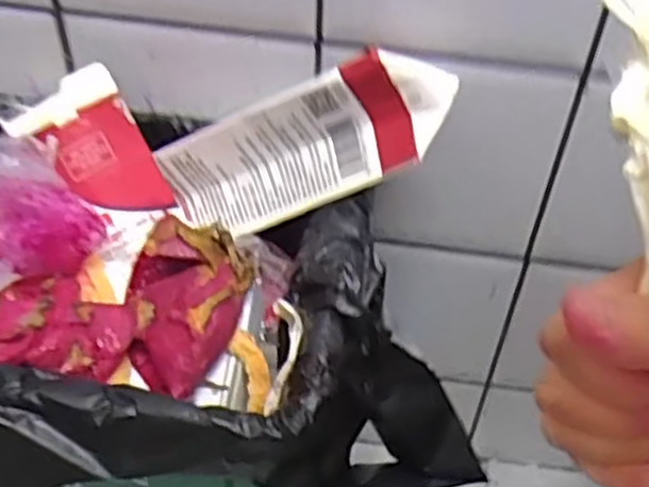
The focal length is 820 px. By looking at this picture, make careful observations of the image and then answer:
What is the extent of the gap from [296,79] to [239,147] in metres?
0.054

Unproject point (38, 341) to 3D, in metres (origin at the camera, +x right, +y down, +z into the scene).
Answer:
(-0.145, 0.051, 0.421)

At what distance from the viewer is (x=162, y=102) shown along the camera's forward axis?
52.5cm

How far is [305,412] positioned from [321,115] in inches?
6.98

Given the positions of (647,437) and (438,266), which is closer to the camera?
(647,437)

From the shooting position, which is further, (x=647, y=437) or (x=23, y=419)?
(x=23, y=419)

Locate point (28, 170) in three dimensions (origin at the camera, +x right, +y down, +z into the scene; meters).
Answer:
(-0.158, -0.038, 0.450)

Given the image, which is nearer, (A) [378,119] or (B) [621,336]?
(B) [621,336]

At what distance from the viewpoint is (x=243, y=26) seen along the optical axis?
478 millimetres

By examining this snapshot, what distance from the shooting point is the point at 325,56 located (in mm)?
483

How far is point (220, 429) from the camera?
364 mm

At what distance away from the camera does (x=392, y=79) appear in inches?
17.46

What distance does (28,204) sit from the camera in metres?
0.439

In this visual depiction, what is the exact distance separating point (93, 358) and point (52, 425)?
0.226ft

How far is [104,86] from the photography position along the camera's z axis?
0.494 metres

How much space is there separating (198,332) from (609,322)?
0.264 meters

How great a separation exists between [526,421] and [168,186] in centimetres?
38.3

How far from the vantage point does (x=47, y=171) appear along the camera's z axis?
0.457 m

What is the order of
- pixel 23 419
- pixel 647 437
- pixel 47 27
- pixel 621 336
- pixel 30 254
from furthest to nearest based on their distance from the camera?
pixel 47 27 > pixel 30 254 > pixel 23 419 > pixel 647 437 > pixel 621 336

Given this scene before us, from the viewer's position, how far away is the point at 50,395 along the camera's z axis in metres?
0.372

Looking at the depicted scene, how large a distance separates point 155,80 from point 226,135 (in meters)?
0.061

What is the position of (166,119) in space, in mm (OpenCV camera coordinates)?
(-97, -75, 520)

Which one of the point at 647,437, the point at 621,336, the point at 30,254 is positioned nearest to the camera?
the point at 621,336
